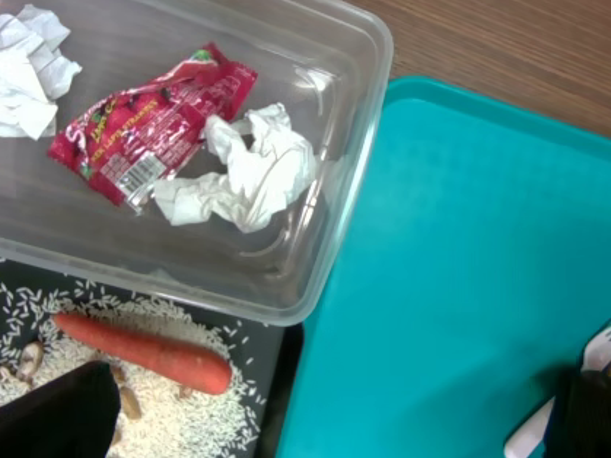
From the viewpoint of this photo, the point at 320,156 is 361 millimeters away.
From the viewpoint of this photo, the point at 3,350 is 354 millimeters away.
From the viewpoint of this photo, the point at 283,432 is 380 millimeters away.
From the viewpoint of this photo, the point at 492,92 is 377 millimeters away.
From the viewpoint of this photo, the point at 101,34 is 342 millimeters away.
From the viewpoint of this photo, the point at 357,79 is 347 millimeters away.
